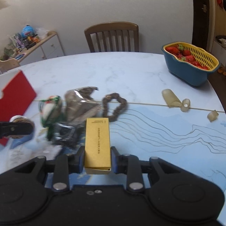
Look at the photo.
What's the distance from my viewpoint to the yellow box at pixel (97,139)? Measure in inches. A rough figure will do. About 6 inches from the camera.
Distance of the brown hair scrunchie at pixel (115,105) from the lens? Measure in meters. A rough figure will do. Estimated at 0.30 meters.
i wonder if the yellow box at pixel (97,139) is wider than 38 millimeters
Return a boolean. False
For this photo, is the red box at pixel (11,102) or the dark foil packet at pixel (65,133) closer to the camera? Looks like the dark foil packet.
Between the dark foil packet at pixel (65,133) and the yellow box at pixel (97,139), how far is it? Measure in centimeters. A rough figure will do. Looks like 12 centimeters.
